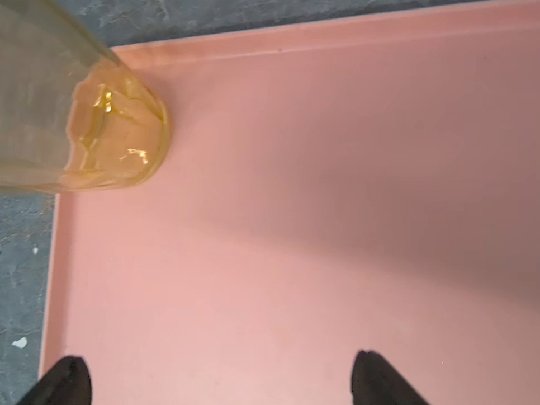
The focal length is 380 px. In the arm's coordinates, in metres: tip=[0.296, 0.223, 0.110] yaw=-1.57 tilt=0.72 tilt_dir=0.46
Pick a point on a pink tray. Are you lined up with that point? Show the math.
Pink tray: pixel (472, 189)
Going straight down, the gripper lands at: (288, 299)
Error right in the image ≈ 0.083 m
Error up in the image ≈ 0.048 m
Image right, in the arm's axes = (cos(yaw), sin(yaw)) = (cos(-1.57), sin(-1.57)) = (0.001, -1.000)
Image up, in the arm's axes = (-sin(yaw), cos(yaw)) = (1.000, 0.001)
Move = error right · image right + error up · image up = 0.083 · (0.001, -1.000) + 0.048 · (1.000, 0.001) = (0.048, -0.083) m
Goal = tip + move = (0.296, 0.223) + (0.048, -0.083) = (0.344, 0.140) m
Distance to move = √(0.048² + (-0.083)²) = 0.096 m
Lined up (within 0.02 m)? 0.096 ≥ 0.02, so no
